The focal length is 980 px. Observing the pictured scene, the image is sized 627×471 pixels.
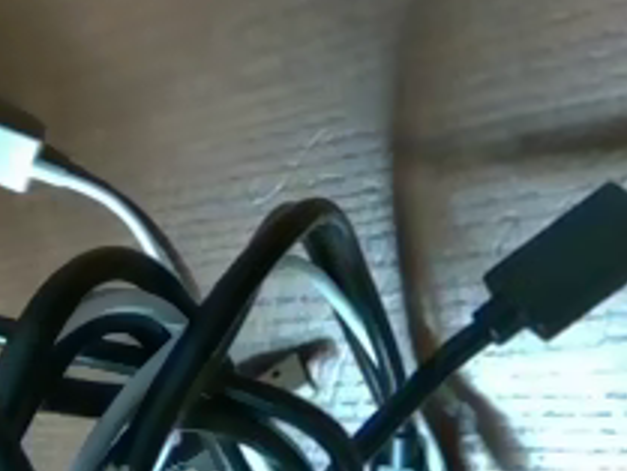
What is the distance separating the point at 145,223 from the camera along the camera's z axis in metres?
0.228

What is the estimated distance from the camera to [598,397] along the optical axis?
0.211 m

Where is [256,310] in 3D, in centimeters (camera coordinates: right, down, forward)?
(-1.3, 1.7, 22.7)

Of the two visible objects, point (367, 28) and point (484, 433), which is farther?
point (484, 433)

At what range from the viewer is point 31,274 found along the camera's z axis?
0.244 m

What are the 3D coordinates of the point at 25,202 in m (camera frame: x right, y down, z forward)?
(-0.072, -0.008, 0.237)

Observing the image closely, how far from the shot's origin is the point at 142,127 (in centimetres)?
22.1

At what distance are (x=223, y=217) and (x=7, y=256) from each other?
2.47 inches

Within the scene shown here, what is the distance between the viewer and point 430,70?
200 millimetres

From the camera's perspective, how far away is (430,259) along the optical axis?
21.2 centimetres

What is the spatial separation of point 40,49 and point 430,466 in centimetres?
12.8

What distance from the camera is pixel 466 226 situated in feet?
0.681

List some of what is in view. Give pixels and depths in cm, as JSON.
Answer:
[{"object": "black plug", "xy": [613, 238], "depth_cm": 17.6}]

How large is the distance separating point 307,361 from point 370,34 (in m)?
0.074

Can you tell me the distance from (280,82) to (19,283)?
90mm

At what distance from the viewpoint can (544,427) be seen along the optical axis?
21.6 centimetres
